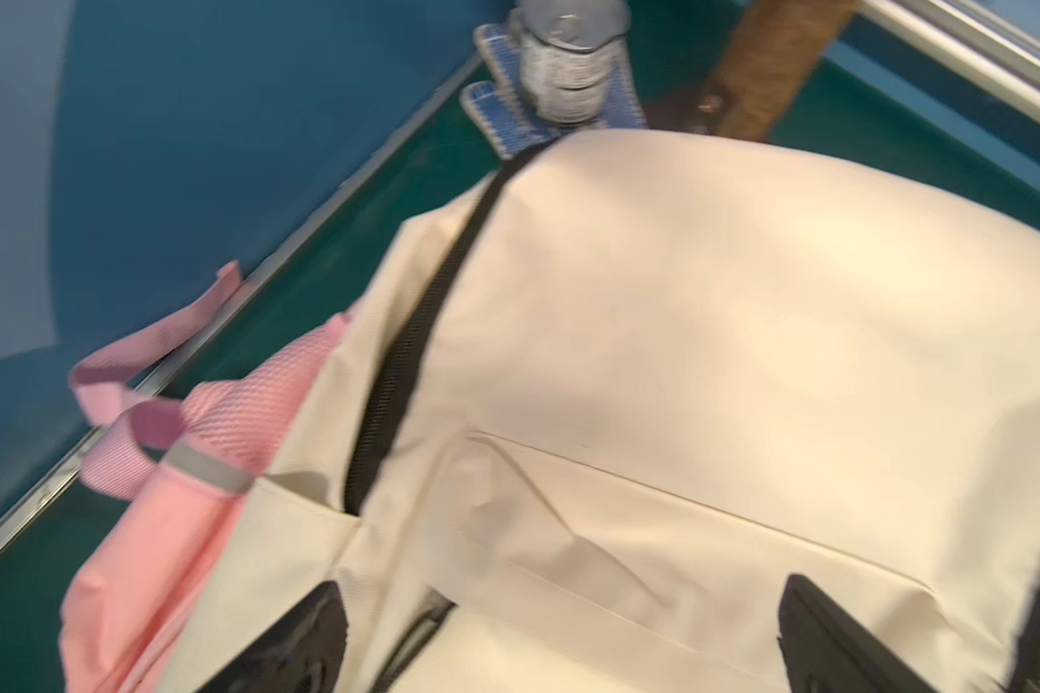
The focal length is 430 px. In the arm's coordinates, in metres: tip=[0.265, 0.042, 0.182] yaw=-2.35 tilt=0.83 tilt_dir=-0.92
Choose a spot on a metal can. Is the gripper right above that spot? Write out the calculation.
Metal can: at (570, 47)
Where the gripper would land: (530, 529)
Error right in the picture ~ 0.021 m
Error up in the picture ~ 0.272 m
Picture right, in the arm's axes = (cos(yaw), sin(yaw)) = (cos(-2.35), sin(-2.35)) = (-0.703, -0.711)
Picture up, in the arm's axes = (-sin(yaw), cos(yaw)) = (0.711, -0.703)
Move = error right * picture right + error up * picture up = 0.021 * (-0.703, -0.711) + 0.272 * (0.711, -0.703) = (0.179, -0.206) m
Target = tip + move = (0.265, 0.042) + (0.179, -0.206) = (0.444, -0.164) m
Length of the move = sqrt(0.179**2 + (-0.206)**2) = 0.273 m
Lined up (within 0.02 m)? 0.273 >= 0.02, so no
